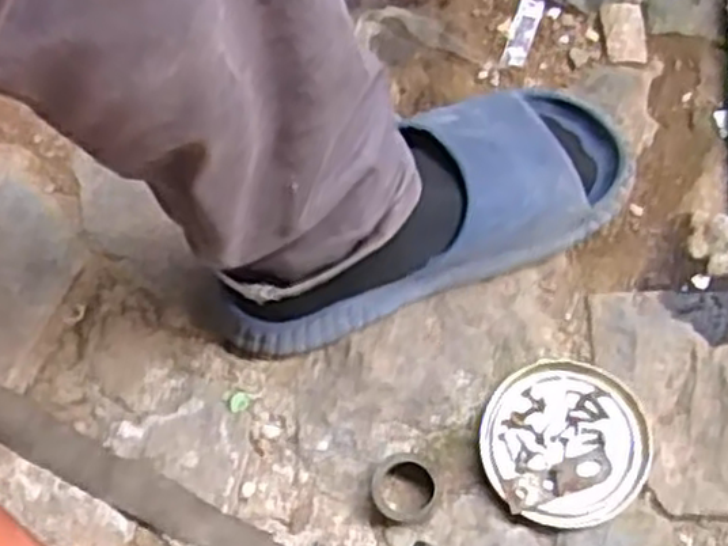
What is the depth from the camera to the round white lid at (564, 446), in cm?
61.6
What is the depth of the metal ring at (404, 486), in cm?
59.9
